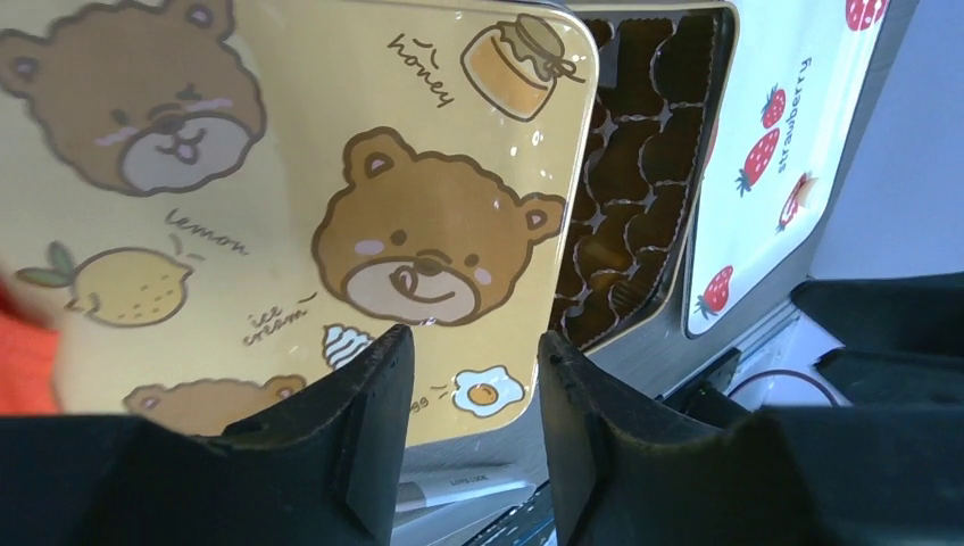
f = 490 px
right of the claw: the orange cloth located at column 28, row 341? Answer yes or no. no
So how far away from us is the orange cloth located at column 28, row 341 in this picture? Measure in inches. roughly 5.5 in
